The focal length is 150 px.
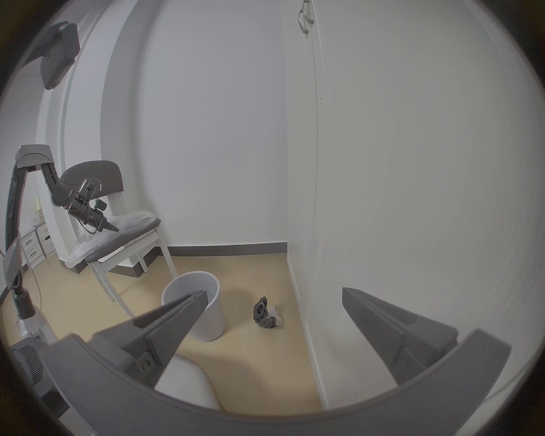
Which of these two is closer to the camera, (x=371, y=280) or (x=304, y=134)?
(x=371, y=280)

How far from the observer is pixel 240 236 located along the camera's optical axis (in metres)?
1.028

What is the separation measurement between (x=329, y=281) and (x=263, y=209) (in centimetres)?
74.5

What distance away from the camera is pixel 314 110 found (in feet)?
0.905

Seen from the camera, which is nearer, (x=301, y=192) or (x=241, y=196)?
(x=301, y=192)

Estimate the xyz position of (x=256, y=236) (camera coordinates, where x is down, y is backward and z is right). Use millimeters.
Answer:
(121, -1036, -106)

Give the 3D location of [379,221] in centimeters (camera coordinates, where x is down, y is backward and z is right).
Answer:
(0.3, -14.0, 12.0)

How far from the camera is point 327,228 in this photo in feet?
0.928

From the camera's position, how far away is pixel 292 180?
23.65 inches

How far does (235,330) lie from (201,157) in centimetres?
95.6

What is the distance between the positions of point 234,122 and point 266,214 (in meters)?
0.615

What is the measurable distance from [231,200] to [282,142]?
0.485 m

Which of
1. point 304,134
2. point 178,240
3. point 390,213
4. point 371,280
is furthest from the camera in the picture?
point 178,240

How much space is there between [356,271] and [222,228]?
939 mm

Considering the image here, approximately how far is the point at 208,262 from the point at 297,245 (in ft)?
2.489

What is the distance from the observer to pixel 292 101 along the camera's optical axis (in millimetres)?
459

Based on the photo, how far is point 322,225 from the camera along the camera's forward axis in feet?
1.000

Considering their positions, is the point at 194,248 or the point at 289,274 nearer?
the point at 289,274

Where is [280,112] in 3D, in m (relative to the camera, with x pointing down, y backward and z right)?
(-0.631, -0.748, 0.053)

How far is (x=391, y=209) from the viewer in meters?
0.120

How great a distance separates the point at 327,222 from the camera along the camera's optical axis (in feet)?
0.923

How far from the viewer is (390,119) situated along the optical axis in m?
0.100

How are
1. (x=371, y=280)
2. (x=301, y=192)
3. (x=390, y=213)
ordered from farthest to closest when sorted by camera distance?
(x=301, y=192), (x=371, y=280), (x=390, y=213)
